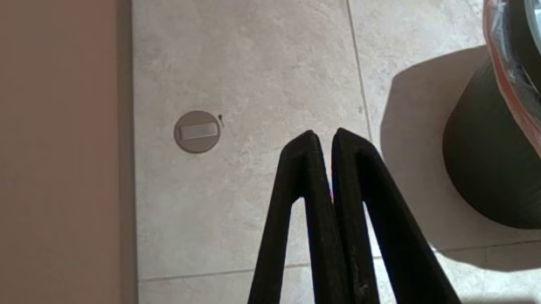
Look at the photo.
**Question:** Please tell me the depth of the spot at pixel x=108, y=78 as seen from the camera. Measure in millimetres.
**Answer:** 638 millimetres.

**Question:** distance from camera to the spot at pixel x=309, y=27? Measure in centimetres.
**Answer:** 80.8 centimetres.

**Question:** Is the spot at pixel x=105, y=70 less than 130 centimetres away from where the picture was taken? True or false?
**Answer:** True.

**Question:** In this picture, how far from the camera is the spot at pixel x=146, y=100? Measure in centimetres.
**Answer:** 74.7 centimetres.

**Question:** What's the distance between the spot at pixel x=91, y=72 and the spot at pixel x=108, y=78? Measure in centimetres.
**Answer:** 6.2 centimetres.

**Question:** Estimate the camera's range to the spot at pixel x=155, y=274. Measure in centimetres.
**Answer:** 65.3 centimetres.

